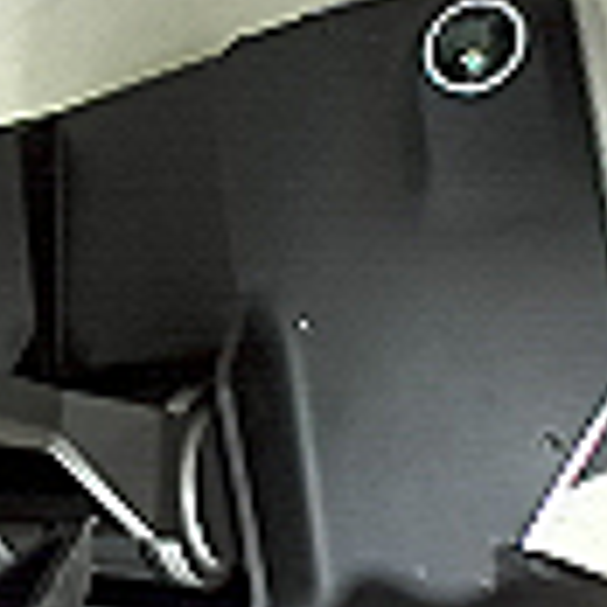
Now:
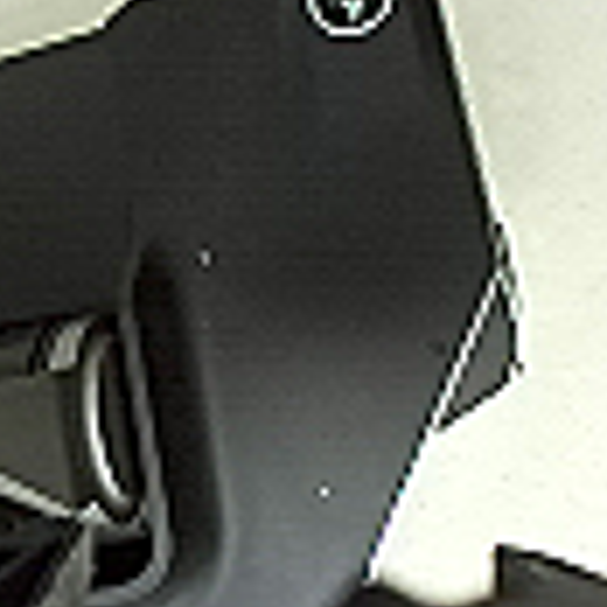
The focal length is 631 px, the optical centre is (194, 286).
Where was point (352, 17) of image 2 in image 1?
[473, 72]
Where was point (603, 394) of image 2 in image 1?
out of view
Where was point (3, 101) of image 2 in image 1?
[117, 134]
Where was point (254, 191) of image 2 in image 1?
[358, 260]
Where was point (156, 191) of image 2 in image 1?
[259, 255]
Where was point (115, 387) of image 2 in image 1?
[213, 464]
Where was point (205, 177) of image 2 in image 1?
[308, 243]
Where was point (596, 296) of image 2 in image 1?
out of view
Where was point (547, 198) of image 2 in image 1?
out of view
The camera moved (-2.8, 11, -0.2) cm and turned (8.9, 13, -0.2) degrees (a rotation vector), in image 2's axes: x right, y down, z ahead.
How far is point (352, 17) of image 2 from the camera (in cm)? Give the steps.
Same point in image 1: (473, 72)
Lens distortion: small
With the camera's turn undone = (473, 72) rotated by (-8.9, -13, 0.2) degrees = (308, 188)
Shift in y = 188 - 17 = 171 px
Pixels from centre = 188 - 286 = -98 px
Depth = (focal length × move down - pixels from centre × move ahead) / shift = (631 × 11 - (-98) × (-0.2)) / 171 = (6941 - 19.6) / 171 = 6921.4 / 171 = 40.5 cm
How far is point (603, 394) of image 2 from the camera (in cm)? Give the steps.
Same point in image 1: out of view, so can't triangulate
Estimated depth ≈ 62.1 cm
